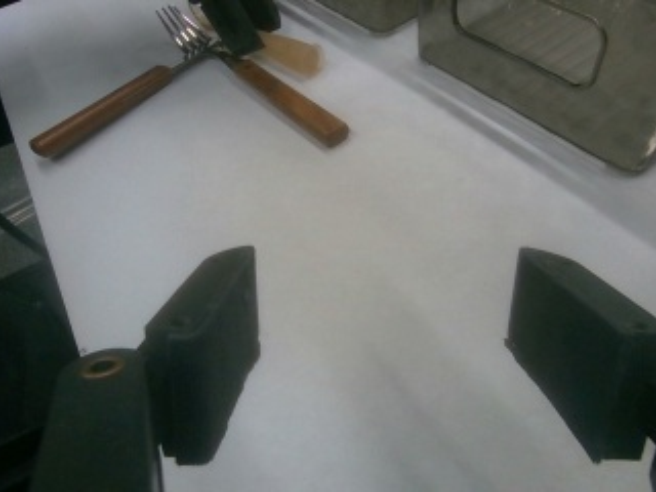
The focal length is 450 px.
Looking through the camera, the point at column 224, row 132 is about 26.7 cm away.
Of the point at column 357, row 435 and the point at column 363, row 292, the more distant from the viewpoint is the point at column 363, row 292.
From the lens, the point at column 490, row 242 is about 19.2 cm away.
